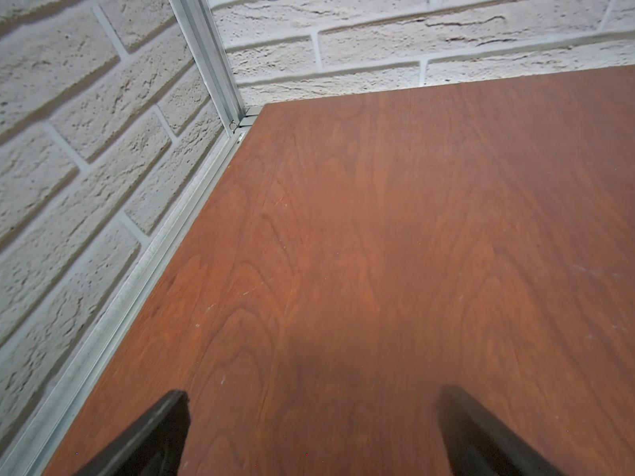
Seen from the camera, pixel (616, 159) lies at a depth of 21.6 cm.
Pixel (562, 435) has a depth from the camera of 12.4 cm.
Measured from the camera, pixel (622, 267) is 16.4 cm away.
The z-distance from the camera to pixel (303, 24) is 36.1 cm.
